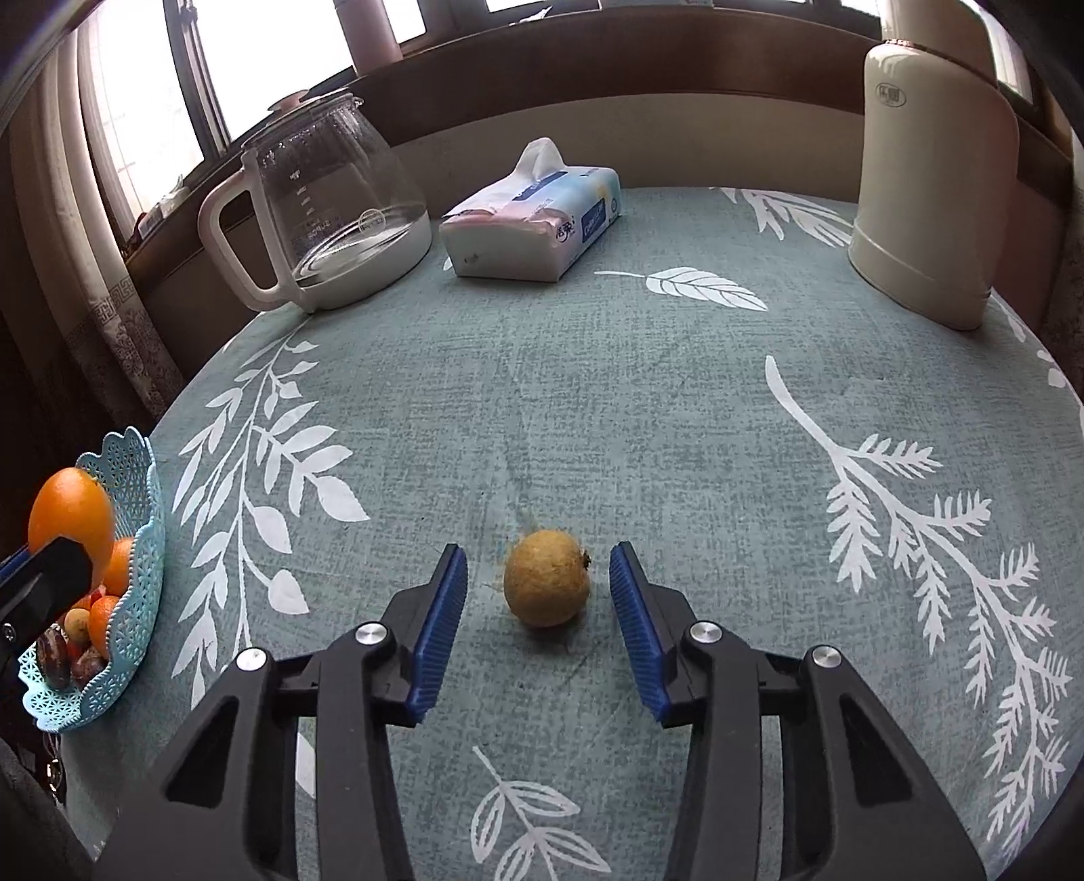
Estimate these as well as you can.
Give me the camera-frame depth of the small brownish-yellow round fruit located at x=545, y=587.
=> Around 11.1 cm.
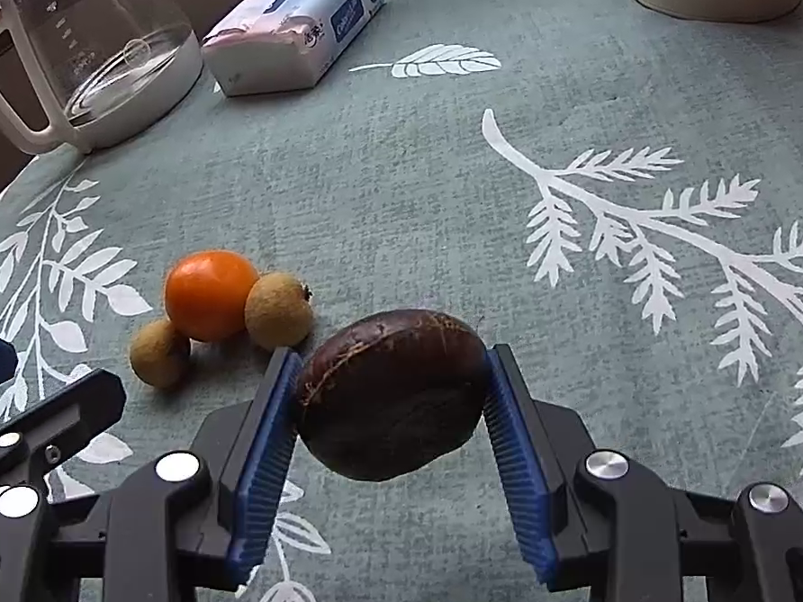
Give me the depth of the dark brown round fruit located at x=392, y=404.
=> Around 10.0 cm.
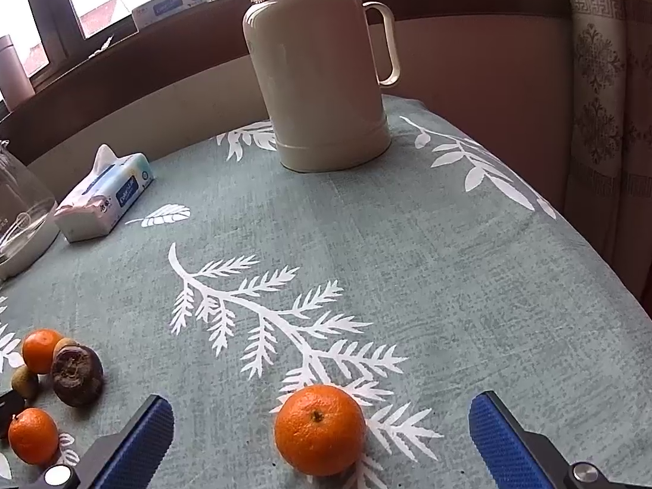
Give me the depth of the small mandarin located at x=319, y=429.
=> Around 13.9 cm.
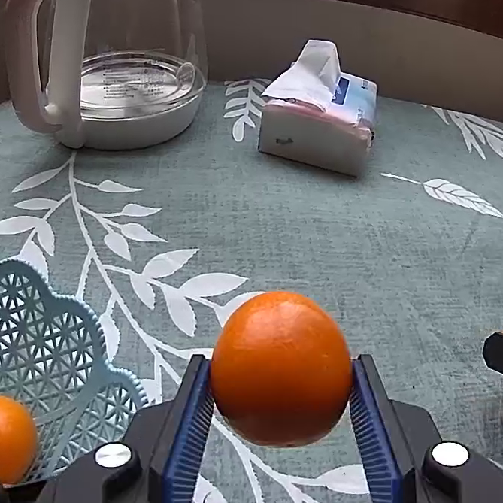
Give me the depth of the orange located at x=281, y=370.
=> Around 10.5 cm.
